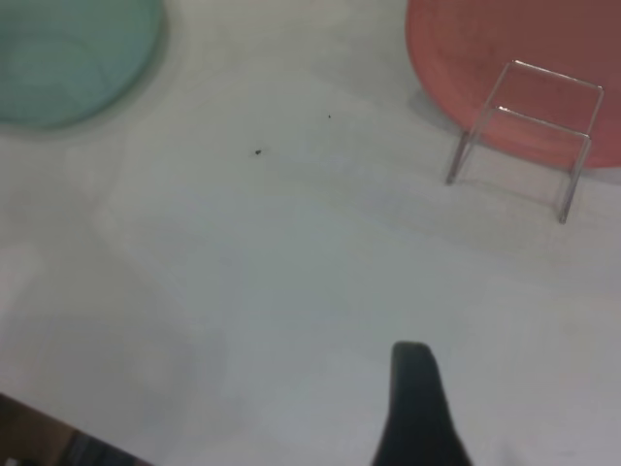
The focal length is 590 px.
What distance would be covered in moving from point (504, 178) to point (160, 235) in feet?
0.883

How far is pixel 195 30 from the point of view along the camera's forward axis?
1.770 feet

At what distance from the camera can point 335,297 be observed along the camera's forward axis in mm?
431

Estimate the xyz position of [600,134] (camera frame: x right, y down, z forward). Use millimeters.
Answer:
(209, -73, 422)

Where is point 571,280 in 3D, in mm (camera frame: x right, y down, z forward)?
(186, 30, 418)

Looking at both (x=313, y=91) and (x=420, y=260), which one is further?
(x=313, y=91)

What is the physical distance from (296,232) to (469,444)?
0.191 meters

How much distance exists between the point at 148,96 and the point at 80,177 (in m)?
0.092

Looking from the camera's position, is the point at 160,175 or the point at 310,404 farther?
the point at 160,175

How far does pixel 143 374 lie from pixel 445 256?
0.235 meters

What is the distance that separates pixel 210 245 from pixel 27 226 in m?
0.153

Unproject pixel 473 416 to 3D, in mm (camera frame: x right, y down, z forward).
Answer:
(111, 117, 390)

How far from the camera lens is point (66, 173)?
1.629ft

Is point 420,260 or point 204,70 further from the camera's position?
point 204,70

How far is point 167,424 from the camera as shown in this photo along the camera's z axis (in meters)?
0.410

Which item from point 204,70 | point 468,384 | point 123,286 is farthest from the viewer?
point 204,70

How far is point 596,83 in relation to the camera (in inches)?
16.19

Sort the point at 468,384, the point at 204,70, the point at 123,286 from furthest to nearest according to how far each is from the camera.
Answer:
the point at 204,70 > the point at 123,286 > the point at 468,384

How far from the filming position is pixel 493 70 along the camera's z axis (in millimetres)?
433

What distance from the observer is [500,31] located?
417 mm

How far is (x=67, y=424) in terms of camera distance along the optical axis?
16.42 inches

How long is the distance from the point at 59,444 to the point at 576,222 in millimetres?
400

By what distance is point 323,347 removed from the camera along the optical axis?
418mm
